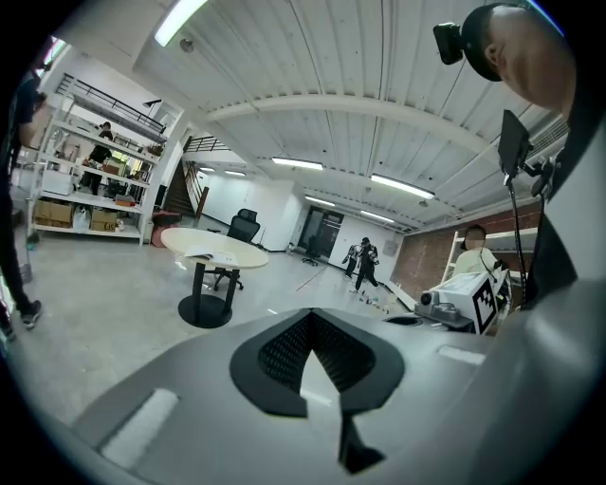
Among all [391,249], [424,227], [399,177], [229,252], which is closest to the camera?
[229,252]

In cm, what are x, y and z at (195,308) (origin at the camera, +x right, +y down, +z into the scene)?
(-94.5, 58.7, 103.1)

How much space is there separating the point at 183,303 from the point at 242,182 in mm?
5469

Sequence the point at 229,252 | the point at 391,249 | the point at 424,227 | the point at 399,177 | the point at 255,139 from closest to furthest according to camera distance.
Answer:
1. the point at 229,252
2. the point at 399,177
3. the point at 255,139
4. the point at 424,227
5. the point at 391,249

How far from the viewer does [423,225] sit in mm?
4211

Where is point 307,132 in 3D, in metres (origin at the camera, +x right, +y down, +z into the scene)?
(0.078, -1.998, 2.210)

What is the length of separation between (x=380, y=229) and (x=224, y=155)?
22.202ft

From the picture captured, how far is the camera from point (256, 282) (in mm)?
2421

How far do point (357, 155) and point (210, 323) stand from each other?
11.030 feet

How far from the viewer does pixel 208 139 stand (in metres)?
5.051

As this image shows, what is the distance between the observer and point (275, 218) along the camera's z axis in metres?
5.089

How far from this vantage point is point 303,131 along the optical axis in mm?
2224

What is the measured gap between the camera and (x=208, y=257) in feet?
2.569

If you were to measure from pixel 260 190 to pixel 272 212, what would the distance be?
107.9cm

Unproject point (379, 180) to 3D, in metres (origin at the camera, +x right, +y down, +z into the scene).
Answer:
(1.402, -1.130, 2.303)

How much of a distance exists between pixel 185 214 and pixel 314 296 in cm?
539.2

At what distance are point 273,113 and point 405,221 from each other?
5.084 m

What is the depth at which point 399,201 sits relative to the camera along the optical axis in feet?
11.647

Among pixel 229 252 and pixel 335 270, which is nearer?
pixel 229 252

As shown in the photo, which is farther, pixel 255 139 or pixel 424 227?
pixel 424 227

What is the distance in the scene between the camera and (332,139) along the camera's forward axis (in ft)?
7.267

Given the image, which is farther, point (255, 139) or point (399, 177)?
point (255, 139)

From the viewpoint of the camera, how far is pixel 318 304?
2.410 metres
